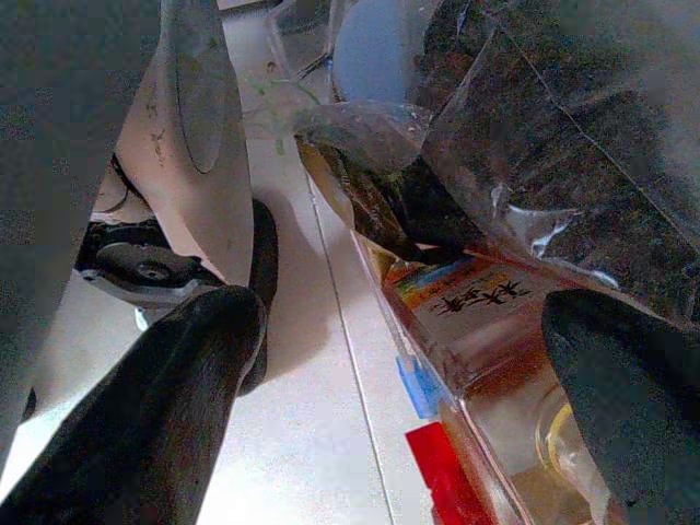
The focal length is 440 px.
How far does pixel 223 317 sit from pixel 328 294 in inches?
19.41

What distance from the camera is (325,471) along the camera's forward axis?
21.04 inches

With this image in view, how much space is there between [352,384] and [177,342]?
1.635 feet

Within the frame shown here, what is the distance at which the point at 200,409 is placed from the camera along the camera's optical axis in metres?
0.071

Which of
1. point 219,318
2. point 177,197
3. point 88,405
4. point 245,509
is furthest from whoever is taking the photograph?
point 245,509

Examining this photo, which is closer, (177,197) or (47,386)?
(177,197)

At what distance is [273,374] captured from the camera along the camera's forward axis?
1.810 feet

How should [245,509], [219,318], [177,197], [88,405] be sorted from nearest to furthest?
[88,405], [219,318], [177,197], [245,509]

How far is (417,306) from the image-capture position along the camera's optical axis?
0.854 ft

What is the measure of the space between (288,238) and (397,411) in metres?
0.256

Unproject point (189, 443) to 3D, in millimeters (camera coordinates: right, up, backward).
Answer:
(-24, -28, -67)

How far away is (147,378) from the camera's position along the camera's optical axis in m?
0.064

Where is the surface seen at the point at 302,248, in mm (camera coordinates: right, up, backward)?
(-63, 11, -580)

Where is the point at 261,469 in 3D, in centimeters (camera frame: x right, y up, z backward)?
(-10.7, -25.7, -53.4)

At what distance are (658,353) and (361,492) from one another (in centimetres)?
53.8

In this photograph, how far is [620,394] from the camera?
0.075 meters

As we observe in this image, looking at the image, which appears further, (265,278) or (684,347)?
(265,278)

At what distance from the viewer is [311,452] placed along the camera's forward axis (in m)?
0.536

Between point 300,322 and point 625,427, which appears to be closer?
point 625,427

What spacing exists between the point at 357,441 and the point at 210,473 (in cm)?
49.8

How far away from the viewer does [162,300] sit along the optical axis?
30.0 cm

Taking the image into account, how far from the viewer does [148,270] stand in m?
0.280

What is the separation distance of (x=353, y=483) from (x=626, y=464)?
0.518 metres
